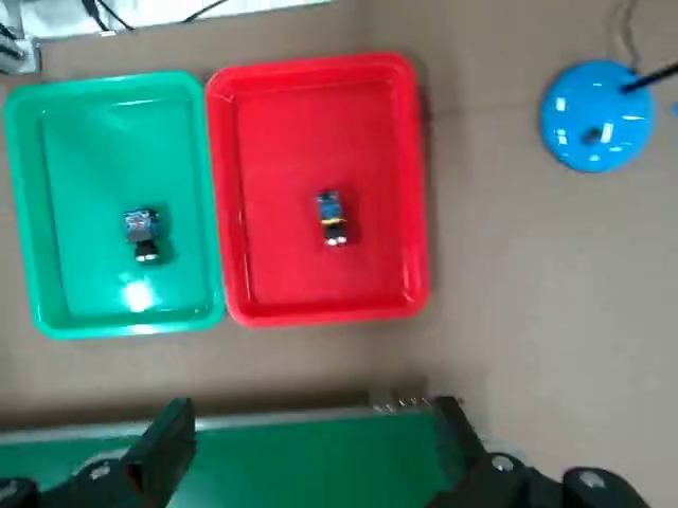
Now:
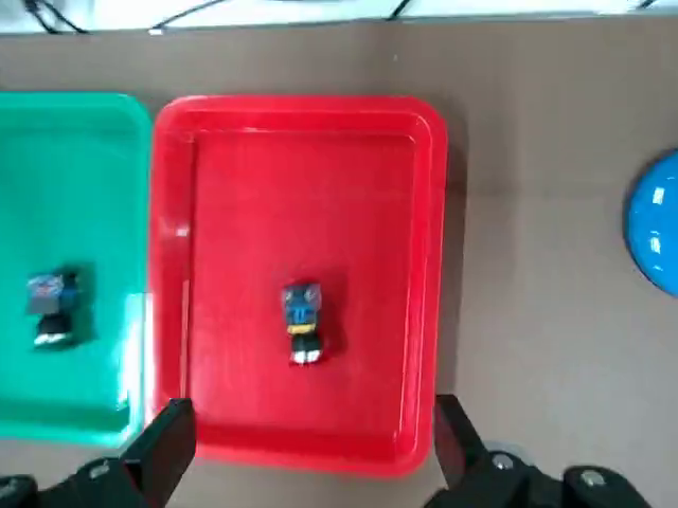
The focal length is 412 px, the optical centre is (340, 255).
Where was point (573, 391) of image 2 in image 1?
[518, 244]
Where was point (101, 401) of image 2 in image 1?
[188, 302]
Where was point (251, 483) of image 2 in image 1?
[306, 343]
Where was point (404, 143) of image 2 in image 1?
[384, 86]
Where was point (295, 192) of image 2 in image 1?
[311, 130]
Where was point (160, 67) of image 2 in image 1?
[198, 48]
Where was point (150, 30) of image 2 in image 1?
[184, 22]
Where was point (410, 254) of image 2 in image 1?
[398, 164]
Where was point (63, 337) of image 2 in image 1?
[153, 257]
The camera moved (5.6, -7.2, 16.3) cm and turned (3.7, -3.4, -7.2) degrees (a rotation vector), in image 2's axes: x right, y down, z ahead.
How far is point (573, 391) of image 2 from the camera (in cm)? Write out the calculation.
In image 1: (518, 244)
Lens distortion: small
With the camera's turn undone = (518, 244) rotated by (-3.7, 3.4, 7.2) degrees = (546, 295)
Parallax in y = 295 − 391 = -96 px
Pixels from centre = 295 − 255 = 40 px
Depth = (focal length × move down − pixels from centre × move ahead) / parallax = (412 × (-7.2) − 40 × 16.3) / (-96) = (-2966.4 − 652) / (-96) = -3618.4 / (-96) = 37.7 cm
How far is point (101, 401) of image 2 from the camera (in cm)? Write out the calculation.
In image 1: (188, 302)
Lens distortion: small
With the camera's turn undone = (188, 302) rotated by (-3.7, 3.4, 7.2) degrees = (208, 310)
Parallax in x = 208 − 101 = 107 px
Pixels from centre = 208 − 340 = -132 px
Depth = (focal length × move right − pixels from centre × move ahead) / parallax = (412 × 5.6 − (-132) × 16.3) / 107 = (2307.2 − (-2151.6)) / 107 = 4458.8 / 107 = 41.7 cm
